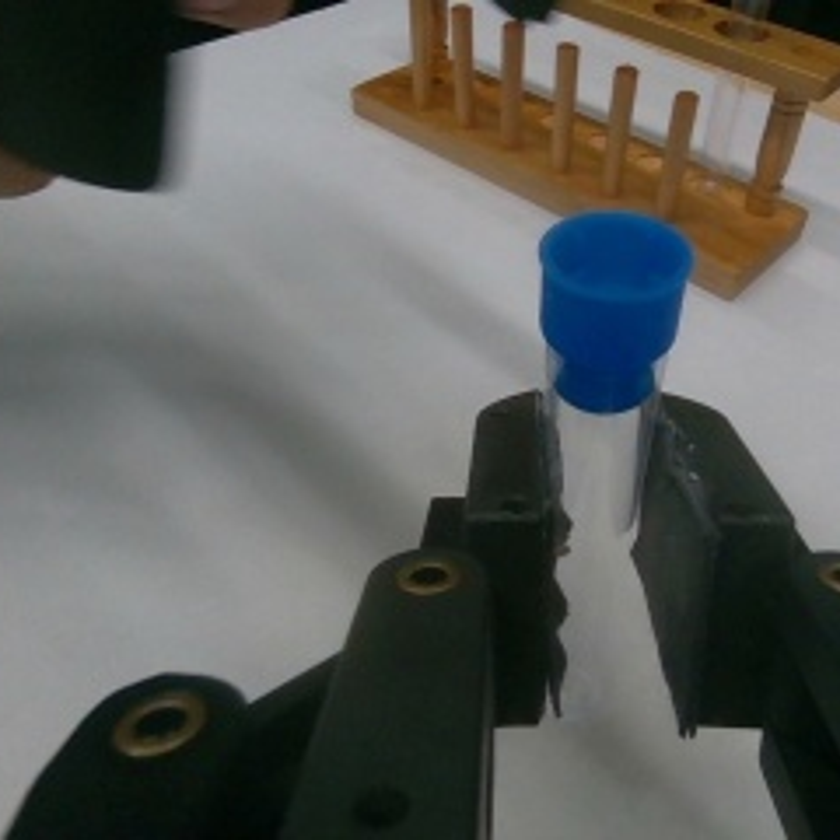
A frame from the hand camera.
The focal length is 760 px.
Q1. How wide is the blue cap where the fingers would close on it in meters? Return JSON.
A1. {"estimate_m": 0.012}

Q2. Of the blue cap and the wooden tube rack, which lies nearer to the camera? Return JSON.
A2. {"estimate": "blue cap"}

Q3. What's the biggest dimension of the blue cap in meters? Return JSON.
A3. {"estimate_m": 0.019}

Q4. Estimate the true distance between the wooden tube rack at 575,162 and the blue cap at 617,253. Report lengths in meters. Return JSON.
A4. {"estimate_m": 0.318}

